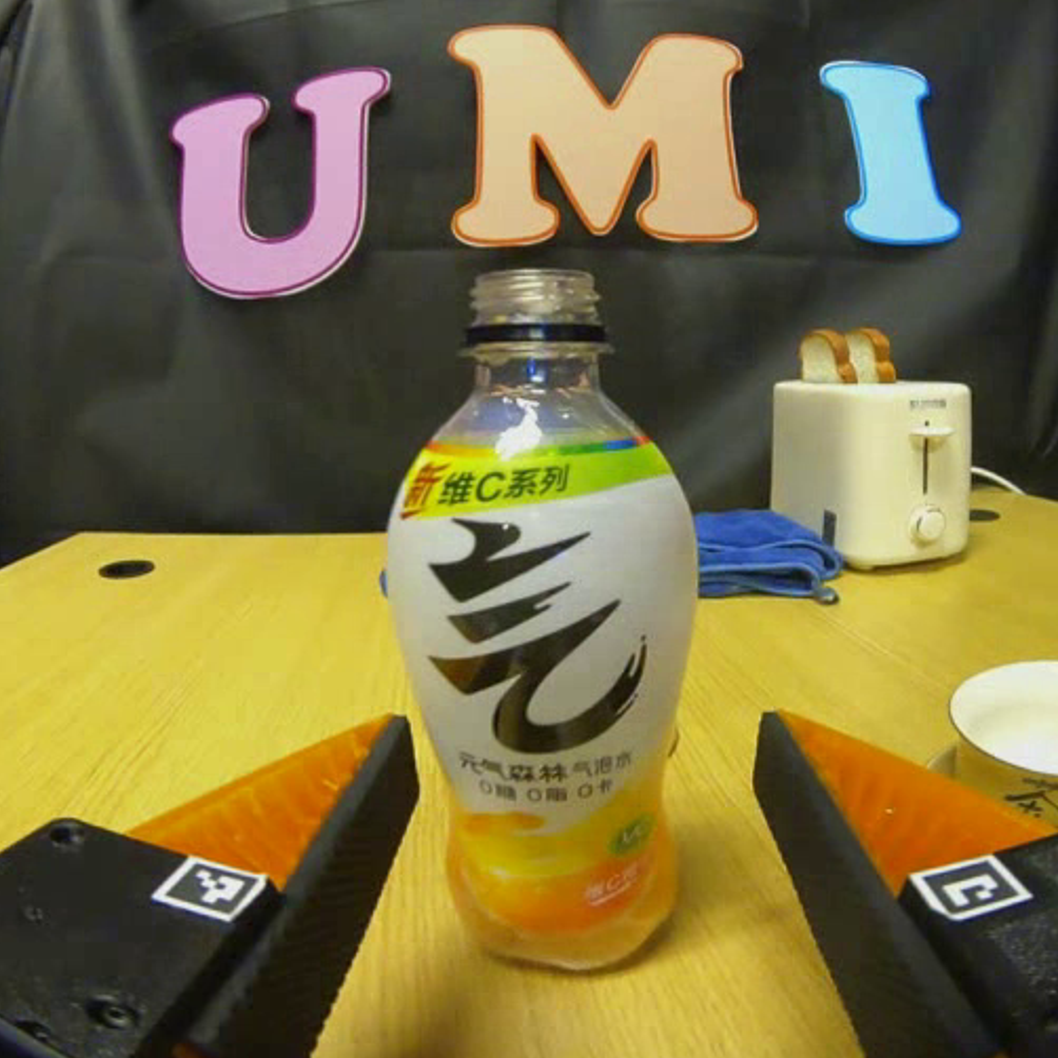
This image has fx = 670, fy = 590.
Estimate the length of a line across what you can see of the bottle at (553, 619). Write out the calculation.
Real span ≈ 5.8 cm
Opposite edges: (392, 608), (691, 630)
Span in pixels = √((691 - 392)² + (630 - 608)²) = 300 px
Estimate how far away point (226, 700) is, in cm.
30.0
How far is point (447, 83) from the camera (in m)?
0.67
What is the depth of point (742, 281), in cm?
73.8
